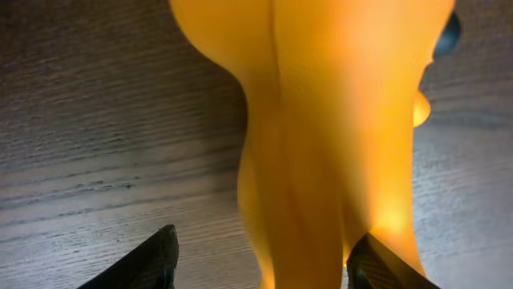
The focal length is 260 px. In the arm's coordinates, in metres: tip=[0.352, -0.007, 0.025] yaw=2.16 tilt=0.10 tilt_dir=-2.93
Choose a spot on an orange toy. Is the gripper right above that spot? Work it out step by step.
Orange toy: pixel (326, 59)
Where the gripper would land: (251, 189)
Offset right in the image ≈ 0.021 m
Offset up in the image ≈ 0.063 m
Image right, in the arm's axes = (cos(yaw), sin(yaw)) = (cos(2.16), sin(2.16)) = (-0.556, 0.831)
Image up, in the arm's axes = (-sin(yaw), cos(yaw)) = (-0.831, -0.556)
Move = offset right × image right + offset up × image up = 0.021 × (-0.556, 0.831) + 0.063 × (-0.831, -0.556) = (-0.064, -0.018) m
Target = tip + move = (0.352, -0.007) + (-0.064, -0.018) = (0.288, -0.025) m
Distance to move = √((-0.064)² + (-0.018)²) = 0.066 m
Lined up (within 0.02 m)? 0.066 ≥ 0.02, so no
